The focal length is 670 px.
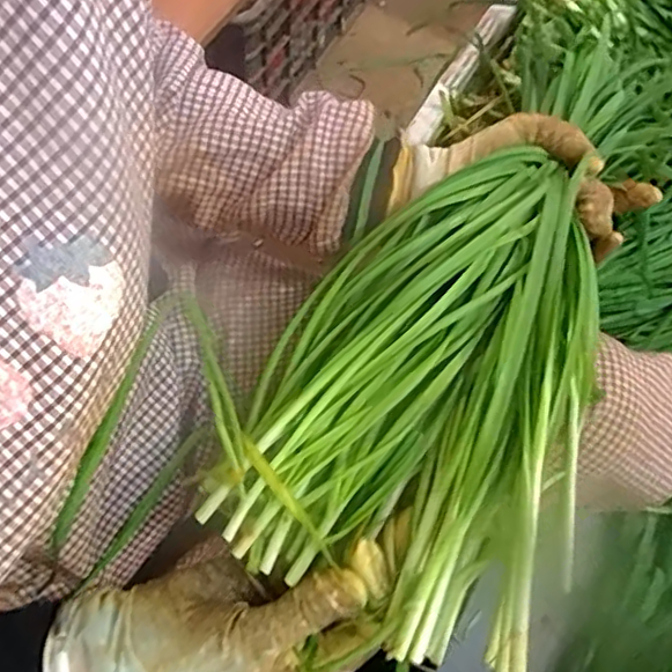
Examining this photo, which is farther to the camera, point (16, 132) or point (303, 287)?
point (303, 287)

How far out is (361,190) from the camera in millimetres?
422

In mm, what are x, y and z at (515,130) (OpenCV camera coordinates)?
(112, -129, 424)

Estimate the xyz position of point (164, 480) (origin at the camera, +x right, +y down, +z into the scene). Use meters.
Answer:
(-0.103, 0.087, 0.401)

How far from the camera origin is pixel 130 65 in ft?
0.812

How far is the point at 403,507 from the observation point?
34.7 cm

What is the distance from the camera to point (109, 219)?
238 millimetres

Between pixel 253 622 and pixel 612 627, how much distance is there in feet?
1.083

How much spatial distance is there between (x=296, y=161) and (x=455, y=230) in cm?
10.4

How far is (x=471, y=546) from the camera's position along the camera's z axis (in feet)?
1.077

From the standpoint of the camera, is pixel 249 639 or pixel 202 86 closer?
pixel 249 639

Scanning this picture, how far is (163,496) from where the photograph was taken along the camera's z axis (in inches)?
15.88

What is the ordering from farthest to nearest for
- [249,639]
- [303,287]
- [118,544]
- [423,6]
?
1. [423,6]
2. [303,287]
3. [118,544]
4. [249,639]

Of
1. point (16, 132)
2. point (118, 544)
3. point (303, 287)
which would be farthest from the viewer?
point (303, 287)

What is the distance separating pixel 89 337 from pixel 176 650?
0.154 metres

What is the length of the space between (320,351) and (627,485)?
0.218 m

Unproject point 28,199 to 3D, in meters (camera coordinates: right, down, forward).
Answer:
(-0.105, -0.047, 0.224)

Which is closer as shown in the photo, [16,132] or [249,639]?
[16,132]

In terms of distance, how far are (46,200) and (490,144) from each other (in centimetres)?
28.7

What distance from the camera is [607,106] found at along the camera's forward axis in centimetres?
47.5

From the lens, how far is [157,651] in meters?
0.307

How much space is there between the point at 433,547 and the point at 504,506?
41 millimetres

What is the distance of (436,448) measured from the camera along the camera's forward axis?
0.345 m
